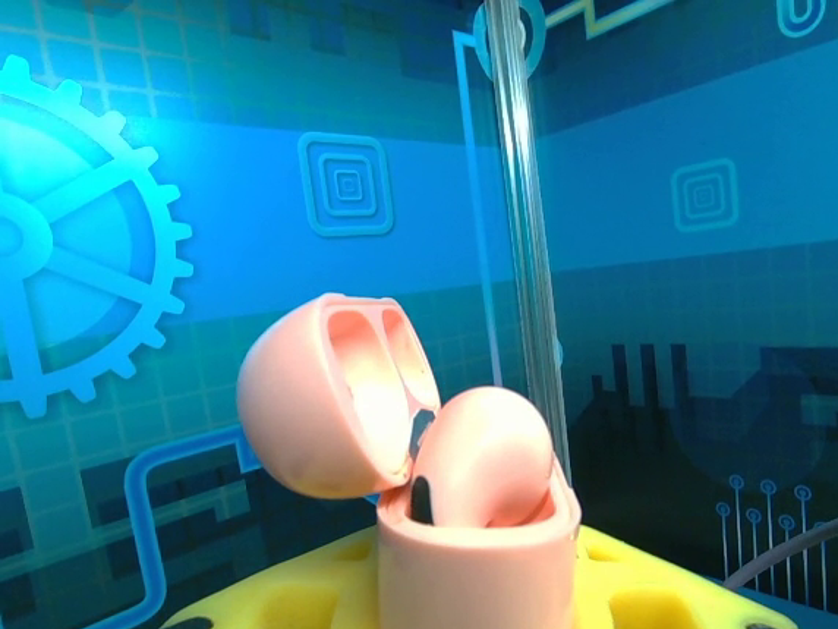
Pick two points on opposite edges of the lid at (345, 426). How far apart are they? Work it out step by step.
Physical size ~ 2.3 cm
Edge pixels: (305, 304), (368, 493)
Apparent size = sqrt((368 - 305)**2 + (493 - 304)**2) = 199 px
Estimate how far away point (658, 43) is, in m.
0.66
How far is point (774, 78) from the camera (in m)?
0.58
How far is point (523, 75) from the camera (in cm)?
79.7
